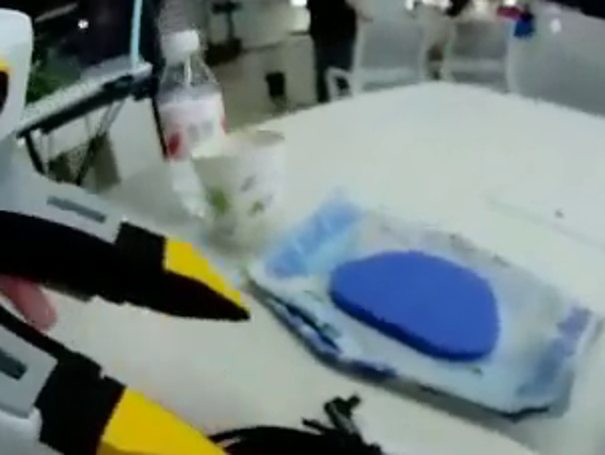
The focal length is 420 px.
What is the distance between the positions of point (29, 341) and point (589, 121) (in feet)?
2.866

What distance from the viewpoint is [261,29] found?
488.5 cm

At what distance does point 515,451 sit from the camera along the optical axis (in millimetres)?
152

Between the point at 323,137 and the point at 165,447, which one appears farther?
the point at 323,137

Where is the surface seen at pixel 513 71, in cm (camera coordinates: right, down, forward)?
(132.0, -111.8, 245.8)

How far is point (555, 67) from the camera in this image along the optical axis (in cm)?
94.9

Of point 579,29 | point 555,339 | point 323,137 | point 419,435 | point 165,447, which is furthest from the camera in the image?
point 579,29

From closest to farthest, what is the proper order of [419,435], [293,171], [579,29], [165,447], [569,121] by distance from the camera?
[165,447] → [419,435] → [293,171] → [569,121] → [579,29]

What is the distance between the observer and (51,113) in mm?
467

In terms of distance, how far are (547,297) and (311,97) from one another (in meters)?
4.214

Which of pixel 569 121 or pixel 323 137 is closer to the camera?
pixel 323 137

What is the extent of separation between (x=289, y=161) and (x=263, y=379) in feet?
1.127

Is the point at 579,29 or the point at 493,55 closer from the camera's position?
the point at 579,29

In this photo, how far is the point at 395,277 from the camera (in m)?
0.260

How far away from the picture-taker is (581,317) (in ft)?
0.665

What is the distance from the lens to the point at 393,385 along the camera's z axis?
7.83 inches

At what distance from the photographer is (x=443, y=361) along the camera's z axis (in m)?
0.203

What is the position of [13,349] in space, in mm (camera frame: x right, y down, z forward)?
(-87, 29, 101)

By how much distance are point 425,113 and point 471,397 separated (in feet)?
1.968

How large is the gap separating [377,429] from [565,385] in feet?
0.295

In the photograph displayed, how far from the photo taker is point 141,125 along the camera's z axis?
1.798 metres

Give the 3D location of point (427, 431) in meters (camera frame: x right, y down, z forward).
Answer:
(0.056, 0.092, 0.172)

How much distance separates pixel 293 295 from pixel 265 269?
0.034 metres
